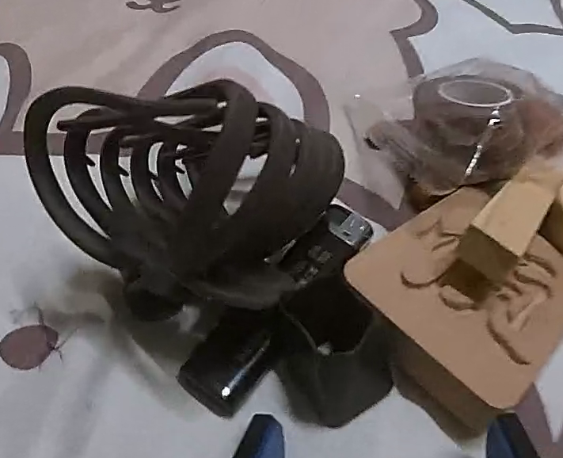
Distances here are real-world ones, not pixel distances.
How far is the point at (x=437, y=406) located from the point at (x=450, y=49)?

approx. 212 mm

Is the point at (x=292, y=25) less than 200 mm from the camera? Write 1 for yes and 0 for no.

0

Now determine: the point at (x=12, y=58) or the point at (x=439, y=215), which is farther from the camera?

the point at (x=12, y=58)

